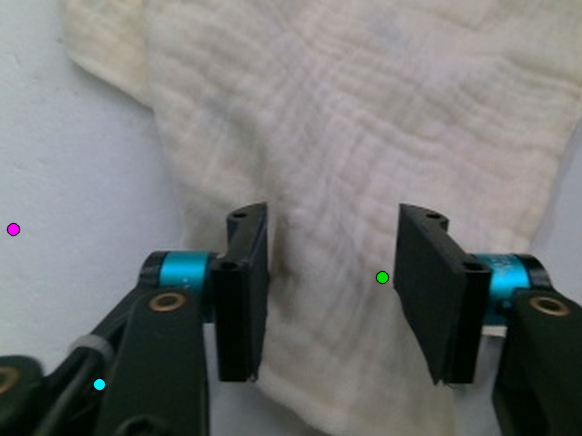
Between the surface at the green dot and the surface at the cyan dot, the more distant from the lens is the surface at the green dot.
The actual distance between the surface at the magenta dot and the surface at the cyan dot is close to 81 mm.
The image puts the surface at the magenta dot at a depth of 117 mm.
